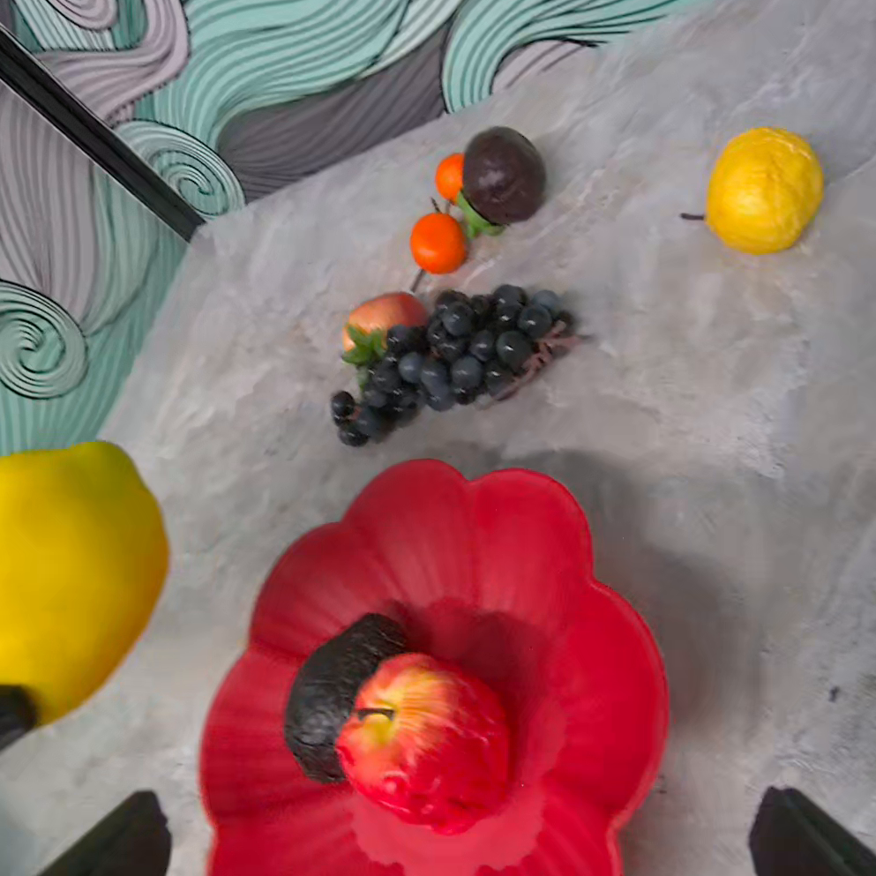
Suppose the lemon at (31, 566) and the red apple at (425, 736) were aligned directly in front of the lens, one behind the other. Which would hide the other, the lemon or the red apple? The lemon.
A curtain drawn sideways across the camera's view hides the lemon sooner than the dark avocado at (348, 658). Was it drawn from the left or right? Left.
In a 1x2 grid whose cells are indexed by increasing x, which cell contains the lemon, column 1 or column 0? Column 0.
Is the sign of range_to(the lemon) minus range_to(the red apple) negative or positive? Negative.
